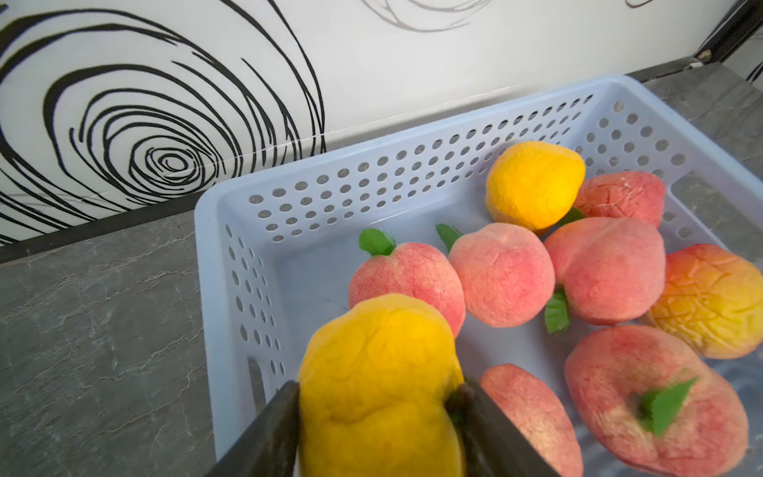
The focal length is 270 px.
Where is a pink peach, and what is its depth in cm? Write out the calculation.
Position in the image: (407, 281)
Edges: (358, 268), (464, 297)
Span in the image = sqrt((464 - 358)**2 + (297 - 268)**2) = 110 px
Real span ~ 6.5 cm
Depth = focal length * real span / span in the image = 270 * 6.5 / 110 = 16.0 cm
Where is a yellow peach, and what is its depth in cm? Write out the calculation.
Position in the image: (372, 342)
Edges: (299, 385), (460, 385)
Span in the image = 460 - 299 = 161 px
Real span ~ 4.9 cm
Depth = focal length * real span / span in the image = 270 * 4.9 / 161 = 8.2 cm
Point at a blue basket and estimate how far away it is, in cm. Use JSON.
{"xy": [330, 186], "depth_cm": 18.9}
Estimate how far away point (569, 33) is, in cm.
31.4
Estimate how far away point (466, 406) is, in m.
0.084
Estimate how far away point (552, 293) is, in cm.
17.0
